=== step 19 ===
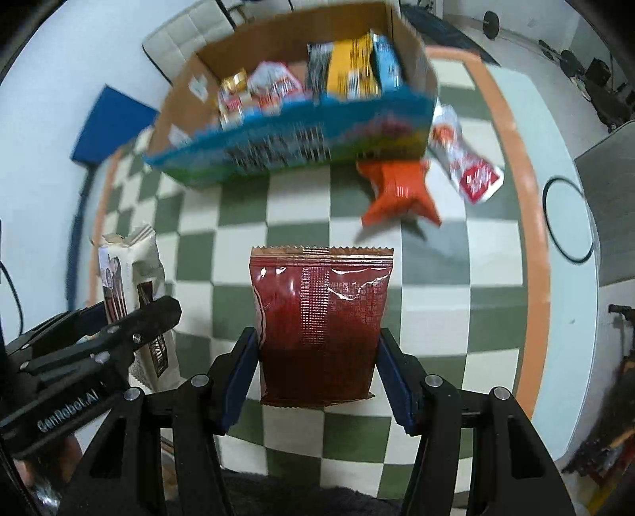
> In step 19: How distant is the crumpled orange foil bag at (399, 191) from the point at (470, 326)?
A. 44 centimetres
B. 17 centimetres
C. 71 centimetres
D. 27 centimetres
B
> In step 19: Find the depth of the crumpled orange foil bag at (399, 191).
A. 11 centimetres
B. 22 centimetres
B
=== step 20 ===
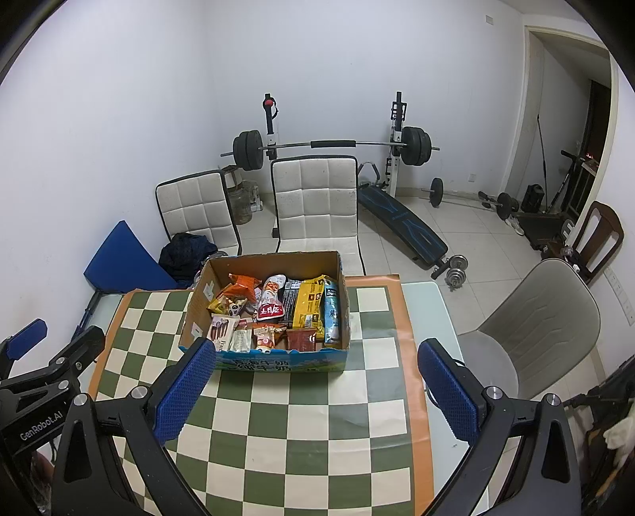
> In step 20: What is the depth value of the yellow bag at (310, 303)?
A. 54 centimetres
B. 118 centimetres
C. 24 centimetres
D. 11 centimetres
A
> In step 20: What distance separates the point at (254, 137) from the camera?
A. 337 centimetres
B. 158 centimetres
B
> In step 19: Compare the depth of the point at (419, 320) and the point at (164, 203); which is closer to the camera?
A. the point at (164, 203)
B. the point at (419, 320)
B
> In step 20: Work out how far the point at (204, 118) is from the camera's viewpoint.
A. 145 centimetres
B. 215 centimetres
A
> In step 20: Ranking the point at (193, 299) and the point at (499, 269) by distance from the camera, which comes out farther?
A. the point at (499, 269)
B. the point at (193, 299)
A
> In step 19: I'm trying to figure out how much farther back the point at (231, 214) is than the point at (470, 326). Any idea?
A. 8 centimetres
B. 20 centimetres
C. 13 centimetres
A
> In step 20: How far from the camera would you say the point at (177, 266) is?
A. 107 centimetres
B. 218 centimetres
A
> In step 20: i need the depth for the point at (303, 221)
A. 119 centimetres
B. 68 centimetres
A
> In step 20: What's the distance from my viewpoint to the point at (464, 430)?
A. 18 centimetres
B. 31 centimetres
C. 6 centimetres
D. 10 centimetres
C
